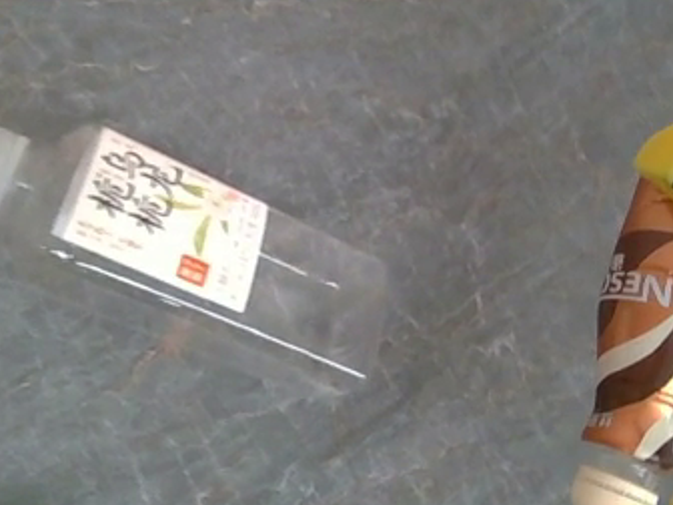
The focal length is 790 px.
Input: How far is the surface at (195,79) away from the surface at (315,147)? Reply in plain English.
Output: roughly 7.8 cm
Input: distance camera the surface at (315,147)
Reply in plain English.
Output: That's 44.6 cm.
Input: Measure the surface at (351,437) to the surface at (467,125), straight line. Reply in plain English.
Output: Around 23.0 cm, point to point.
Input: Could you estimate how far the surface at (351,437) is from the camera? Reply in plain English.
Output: 39.8 cm or so.
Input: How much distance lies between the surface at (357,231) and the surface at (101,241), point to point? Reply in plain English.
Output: Estimated: 17.5 cm.
